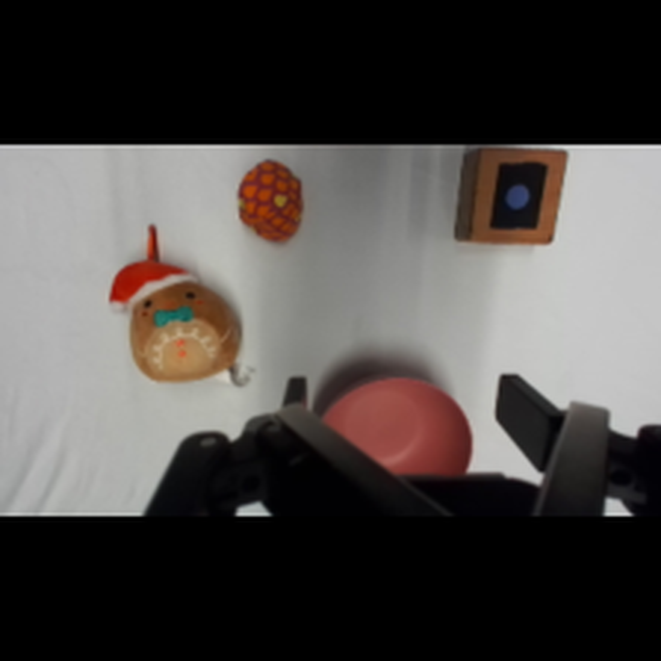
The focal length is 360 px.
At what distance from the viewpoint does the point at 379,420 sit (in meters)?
0.433

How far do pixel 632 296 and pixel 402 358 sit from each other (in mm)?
282

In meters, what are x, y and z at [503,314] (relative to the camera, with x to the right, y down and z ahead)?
(0.201, -0.024, 0.418)

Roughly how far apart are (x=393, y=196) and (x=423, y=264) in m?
0.080

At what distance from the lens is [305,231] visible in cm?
38.3

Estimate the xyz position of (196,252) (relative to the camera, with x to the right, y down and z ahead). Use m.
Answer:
(-0.145, -0.088, 0.381)

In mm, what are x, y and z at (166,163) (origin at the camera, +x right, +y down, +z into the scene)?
(-166, -173, 359)

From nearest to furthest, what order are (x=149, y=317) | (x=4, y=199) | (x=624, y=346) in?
1. (x=149, y=317)
2. (x=4, y=199)
3. (x=624, y=346)

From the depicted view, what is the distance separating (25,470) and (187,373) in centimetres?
27.6

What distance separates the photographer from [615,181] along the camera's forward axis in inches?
15.39

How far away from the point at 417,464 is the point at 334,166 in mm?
359

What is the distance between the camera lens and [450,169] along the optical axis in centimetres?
37.7

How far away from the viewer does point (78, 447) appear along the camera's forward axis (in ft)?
1.392

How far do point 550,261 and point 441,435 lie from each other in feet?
0.778

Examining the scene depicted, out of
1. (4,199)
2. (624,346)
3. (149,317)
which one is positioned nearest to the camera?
(149,317)

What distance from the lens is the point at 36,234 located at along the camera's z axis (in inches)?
14.47

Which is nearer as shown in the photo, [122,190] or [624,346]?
[122,190]

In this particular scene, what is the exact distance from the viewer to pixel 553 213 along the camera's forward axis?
0.356 meters

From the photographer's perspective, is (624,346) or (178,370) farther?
(624,346)

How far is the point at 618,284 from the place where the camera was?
418 mm

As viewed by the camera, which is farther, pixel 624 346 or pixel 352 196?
pixel 624 346

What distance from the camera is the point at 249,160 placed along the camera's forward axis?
0.363 m

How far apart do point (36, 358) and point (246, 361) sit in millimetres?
230
